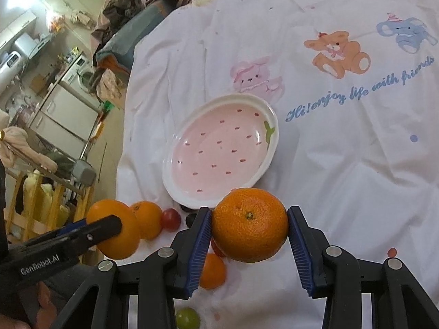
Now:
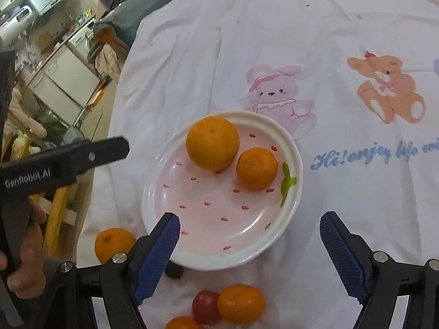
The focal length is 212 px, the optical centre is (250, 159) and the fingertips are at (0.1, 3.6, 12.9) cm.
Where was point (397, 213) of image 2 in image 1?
[358, 135]
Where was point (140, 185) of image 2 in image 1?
[159, 168]
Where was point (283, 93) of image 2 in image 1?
[258, 77]
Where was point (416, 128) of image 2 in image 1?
[365, 76]
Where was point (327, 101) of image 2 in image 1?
[291, 74]
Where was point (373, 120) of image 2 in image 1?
[328, 78]
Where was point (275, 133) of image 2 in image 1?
[256, 103]
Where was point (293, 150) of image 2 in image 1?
[270, 111]
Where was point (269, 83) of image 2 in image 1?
[248, 73]
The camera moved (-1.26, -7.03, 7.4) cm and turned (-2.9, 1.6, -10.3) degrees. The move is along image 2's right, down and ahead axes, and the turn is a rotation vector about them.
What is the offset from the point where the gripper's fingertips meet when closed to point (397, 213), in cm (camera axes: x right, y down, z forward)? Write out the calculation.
Same point in image 1: (358, 135)
Lens distortion: too large to triangulate
Estimated depth ≈ 16.5 cm
Right of the camera ≈ 14.4 cm
Down from the camera ≈ 5.3 cm
Offset = (right, down, depth) − fingertips = (14.4, 5.3, 16.5) − (0.1, 3.6, 12.9) = (14.3, 1.7, 3.6) cm
Between the fingers? no
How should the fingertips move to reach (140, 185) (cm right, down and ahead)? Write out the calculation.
Same point in image 1: (159, 168)
Lens distortion: too large to triangulate
Estimated depth ≈ 27.4 cm
Right of the camera ≈ -15.9 cm
Down from the camera ≈ 3.8 cm
Offset = (right, down, depth) − fingertips = (-15.9, 3.8, 27.4) − (0.1, 3.6, 12.9) = (-16.0, 0.2, 14.5) cm
Between the fingers? no
